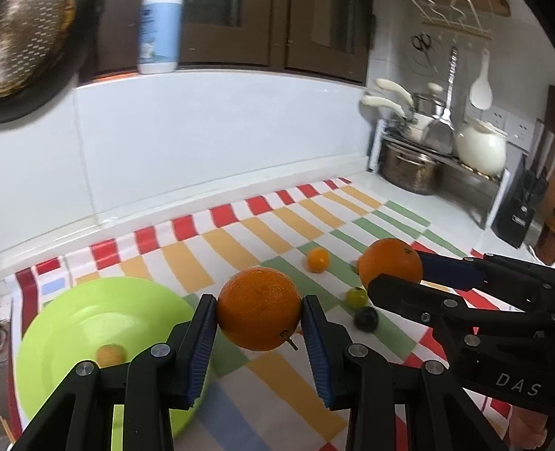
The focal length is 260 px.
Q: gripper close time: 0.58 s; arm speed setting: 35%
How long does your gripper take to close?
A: 0.58 s
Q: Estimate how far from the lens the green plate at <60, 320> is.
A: 20.8 cm
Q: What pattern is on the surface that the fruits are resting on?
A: Multicoloured stripes
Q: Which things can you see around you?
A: I can see a green plate, several round fruits, black gripper parts, metal pots, hanging utensils and a striped table covering.
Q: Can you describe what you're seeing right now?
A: I see a kitchen scene with a round orange-brown fruit between black gripper fingers, above a table with a colourful striped covering, a green plate and some small fruits.
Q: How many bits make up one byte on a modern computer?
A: Eight bits
